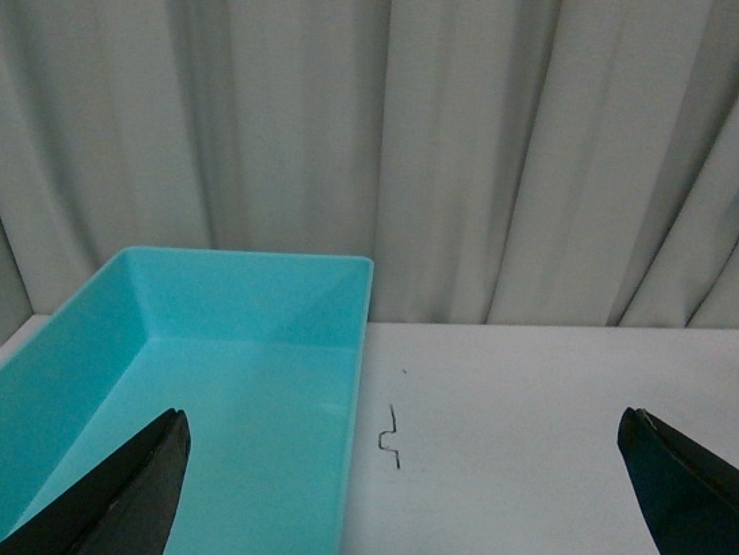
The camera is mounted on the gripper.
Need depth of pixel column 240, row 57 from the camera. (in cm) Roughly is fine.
44
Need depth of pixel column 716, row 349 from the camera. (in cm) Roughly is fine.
57
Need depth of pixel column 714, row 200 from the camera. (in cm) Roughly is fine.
52
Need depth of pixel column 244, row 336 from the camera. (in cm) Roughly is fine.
54
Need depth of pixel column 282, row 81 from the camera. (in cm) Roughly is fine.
45
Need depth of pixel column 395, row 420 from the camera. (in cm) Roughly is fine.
46
